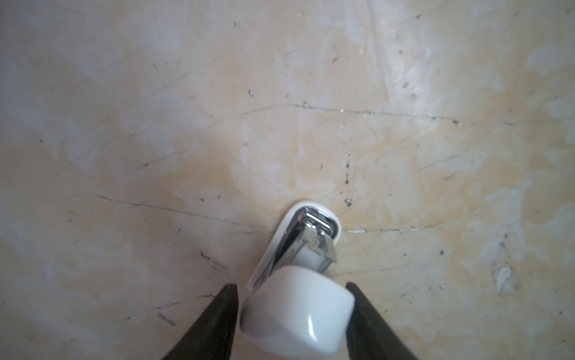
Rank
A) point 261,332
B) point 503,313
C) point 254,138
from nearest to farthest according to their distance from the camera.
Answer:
point 261,332
point 254,138
point 503,313

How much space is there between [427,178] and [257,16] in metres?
0.097

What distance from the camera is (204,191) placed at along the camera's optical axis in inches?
3.82

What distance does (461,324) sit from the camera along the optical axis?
0.125m

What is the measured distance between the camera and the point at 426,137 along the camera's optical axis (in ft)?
0.295

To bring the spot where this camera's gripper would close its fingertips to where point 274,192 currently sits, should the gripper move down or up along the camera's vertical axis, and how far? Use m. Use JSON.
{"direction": "up", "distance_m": 0.044}

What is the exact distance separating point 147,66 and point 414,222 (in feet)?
0.449

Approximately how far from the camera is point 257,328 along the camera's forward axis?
0.233ft

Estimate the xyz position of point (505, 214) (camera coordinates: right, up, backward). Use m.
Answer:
(0.107, -0.017, -0.102)

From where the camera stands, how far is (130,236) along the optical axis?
0.105m

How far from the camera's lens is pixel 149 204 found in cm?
9.9

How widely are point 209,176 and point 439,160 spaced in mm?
107

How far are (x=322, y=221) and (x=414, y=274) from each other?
6.2 centimetres

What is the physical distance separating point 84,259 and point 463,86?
7.85 inches

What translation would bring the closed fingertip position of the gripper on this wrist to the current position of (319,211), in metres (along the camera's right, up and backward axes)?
(0.015, 0.035, -0.006)

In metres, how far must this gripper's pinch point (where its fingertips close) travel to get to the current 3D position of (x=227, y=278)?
0.040

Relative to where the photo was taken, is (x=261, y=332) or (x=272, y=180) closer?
(x=261, y=332)

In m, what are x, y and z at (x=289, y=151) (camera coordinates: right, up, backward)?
(-0.001, 0.011, -0.091)

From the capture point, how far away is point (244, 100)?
0.085m

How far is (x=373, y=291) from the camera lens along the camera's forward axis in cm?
11.6

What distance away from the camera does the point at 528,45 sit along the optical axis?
79 millimetres

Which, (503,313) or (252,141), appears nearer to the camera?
(252,141)

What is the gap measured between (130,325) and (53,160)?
9.7 cm

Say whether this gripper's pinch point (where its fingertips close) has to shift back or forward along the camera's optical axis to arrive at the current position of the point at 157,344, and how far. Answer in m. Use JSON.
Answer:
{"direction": "forward", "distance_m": 0.035}

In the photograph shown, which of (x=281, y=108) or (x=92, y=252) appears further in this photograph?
(x=92, y=252)

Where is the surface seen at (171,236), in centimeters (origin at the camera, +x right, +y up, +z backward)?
(-6.2, -2.8, -10.5)

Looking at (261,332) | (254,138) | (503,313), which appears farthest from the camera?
(503,313)
